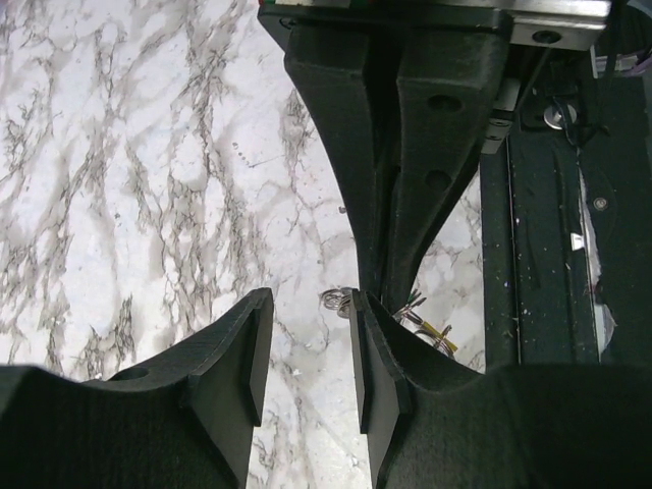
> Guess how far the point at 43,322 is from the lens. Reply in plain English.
Looking through the camera, the point at 43,322 is about 18.2 in away.
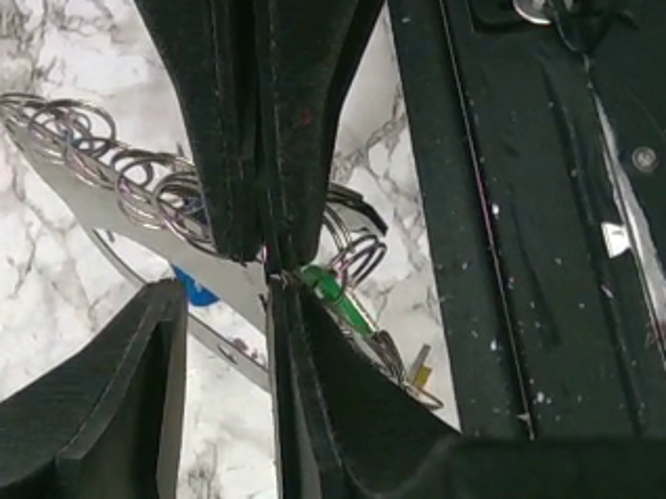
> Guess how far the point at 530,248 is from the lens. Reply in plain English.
Looking through the camera, the point at 530,248 is about 15.3 in away.
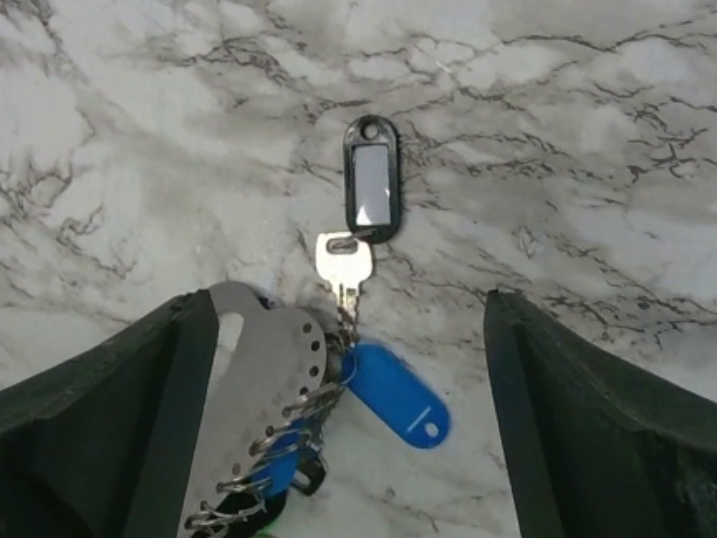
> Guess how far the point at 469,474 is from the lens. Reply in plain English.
Looking through the camera, the point at 469,474 is about 9.8 in away.
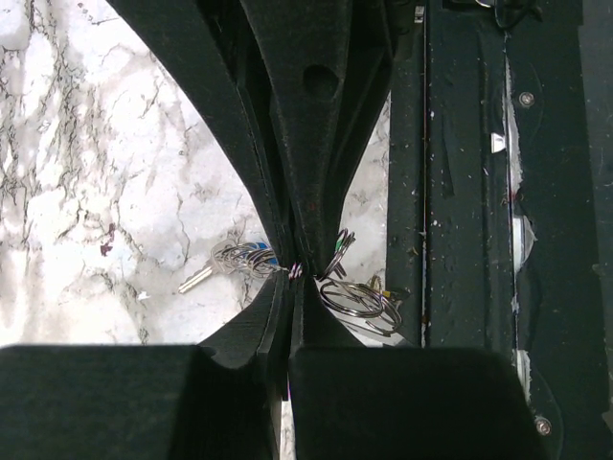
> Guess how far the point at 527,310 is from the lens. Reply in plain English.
Looking through the camera, the point at 527,310 is about 10.5 in away.
